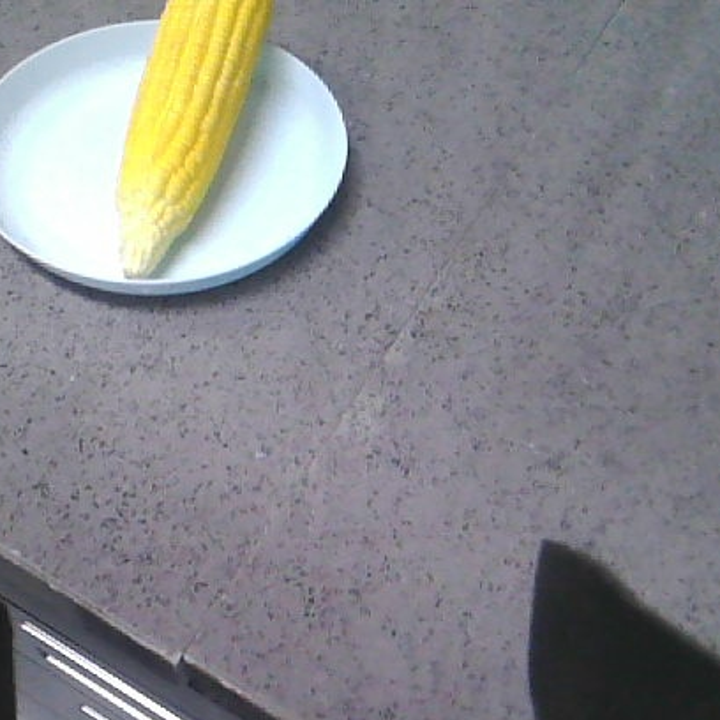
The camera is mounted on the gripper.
Which way is the corn at column 209, row 39 from the gripper, left or right? Answer: left
left or right of the jaws: the plate at column 45, row 140 Answer: left
How far does the hand need to go straight ahead to be even with the corn at column 209, row 39? Give it in millimetres. Answer: approximately 340 millimetres
